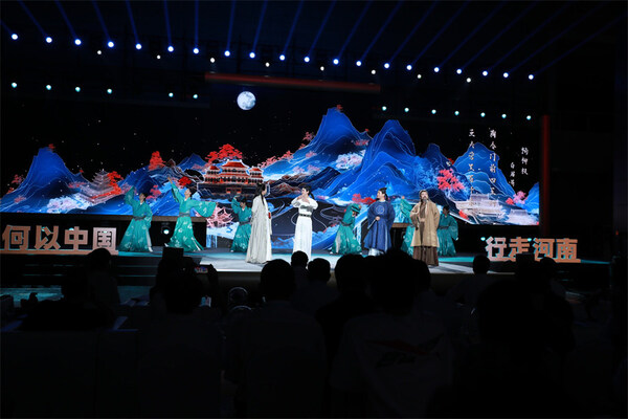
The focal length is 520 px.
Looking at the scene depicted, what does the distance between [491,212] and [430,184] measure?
1.73 metres

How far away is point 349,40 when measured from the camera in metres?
11.1

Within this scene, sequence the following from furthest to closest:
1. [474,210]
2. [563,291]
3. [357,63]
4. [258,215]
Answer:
[474,210] > [357,63] > [258,215] > [563,291]

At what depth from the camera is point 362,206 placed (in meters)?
12.6

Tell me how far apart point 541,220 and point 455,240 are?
7.19 ft

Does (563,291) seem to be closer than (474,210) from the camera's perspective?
Yes

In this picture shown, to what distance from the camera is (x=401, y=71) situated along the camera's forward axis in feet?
39.2

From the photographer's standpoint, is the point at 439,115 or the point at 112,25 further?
the point at 439,115

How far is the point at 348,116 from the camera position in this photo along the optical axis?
12.4 meters

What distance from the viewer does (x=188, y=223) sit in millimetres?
10594

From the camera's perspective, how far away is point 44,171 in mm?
11578

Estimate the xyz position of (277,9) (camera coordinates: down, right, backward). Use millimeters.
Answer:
(-3806, -689, -9914)

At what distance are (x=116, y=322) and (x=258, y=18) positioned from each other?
870 cm

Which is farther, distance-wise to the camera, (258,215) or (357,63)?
(357,63)

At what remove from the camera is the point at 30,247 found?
11.1 metres

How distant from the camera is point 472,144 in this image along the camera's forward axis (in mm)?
13031

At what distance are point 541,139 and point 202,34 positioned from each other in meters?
8.53

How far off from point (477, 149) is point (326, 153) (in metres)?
3.87

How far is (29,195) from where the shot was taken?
11.5 m

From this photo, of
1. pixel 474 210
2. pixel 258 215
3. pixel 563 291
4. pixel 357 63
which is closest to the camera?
pixel 563 291

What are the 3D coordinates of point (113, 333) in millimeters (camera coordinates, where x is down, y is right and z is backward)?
(527, -851, -2205)

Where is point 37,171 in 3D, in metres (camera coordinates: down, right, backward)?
(-0.85, -6.16, -11.56)

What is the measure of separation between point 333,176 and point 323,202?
671 millimetres
